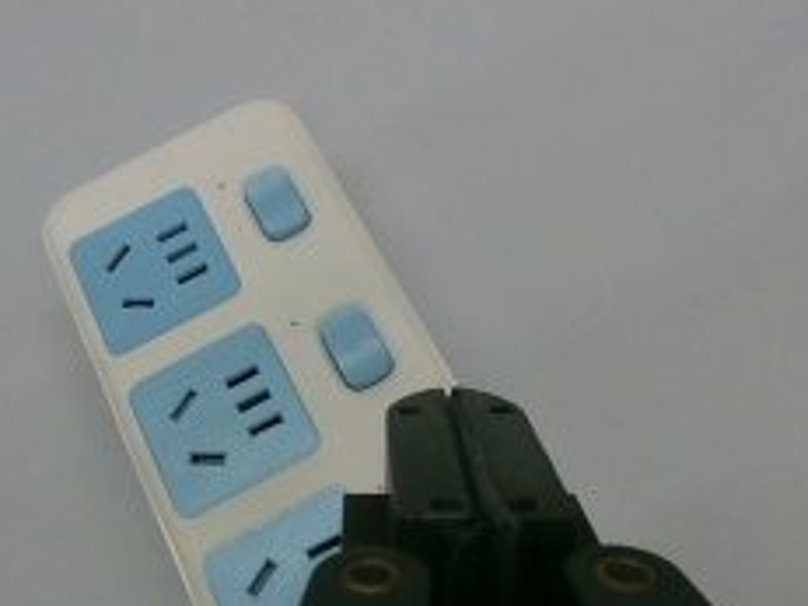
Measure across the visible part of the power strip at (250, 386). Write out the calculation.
Real size ~ 6.9 cm
Edge pixels: (128, 438), (418, 316)
Size in pixels = sqrt((418 - 128)**2 + (438 - 316)**2) = 315 px
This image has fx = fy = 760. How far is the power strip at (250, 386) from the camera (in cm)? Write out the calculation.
Depth = focal length * real size / size in pixels = 760 * 6.9 / 315 = 16.6 cm
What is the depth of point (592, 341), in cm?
19.2
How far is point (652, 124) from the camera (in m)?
0.210
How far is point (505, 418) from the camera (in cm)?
11.4
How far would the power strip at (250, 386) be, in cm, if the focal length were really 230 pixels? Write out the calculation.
Depth = focal length * real size / size in pixels = 230 * 6.9 / 315 = 5.0 cm
